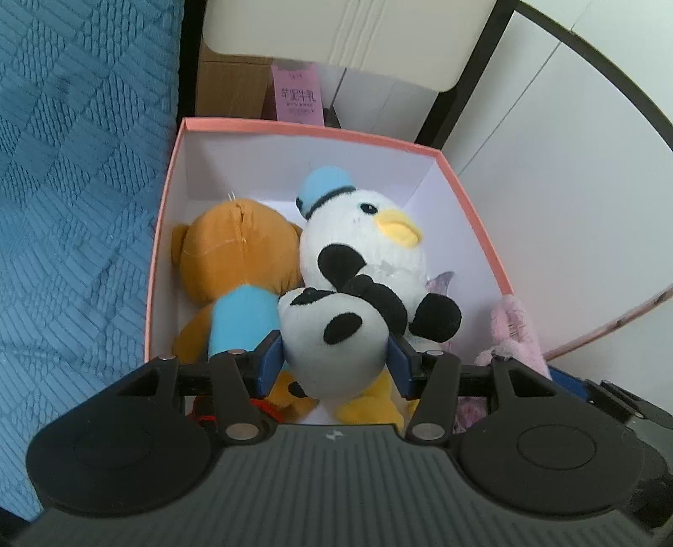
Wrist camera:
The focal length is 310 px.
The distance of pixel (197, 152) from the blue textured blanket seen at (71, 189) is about 7.0 inches.
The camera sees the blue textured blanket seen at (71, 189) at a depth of 10.7 inches.
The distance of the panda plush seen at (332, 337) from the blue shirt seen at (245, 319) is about 4.2 inches.
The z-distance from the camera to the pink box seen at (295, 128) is 11.8 inches.
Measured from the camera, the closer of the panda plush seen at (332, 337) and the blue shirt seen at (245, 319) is the panda plush.
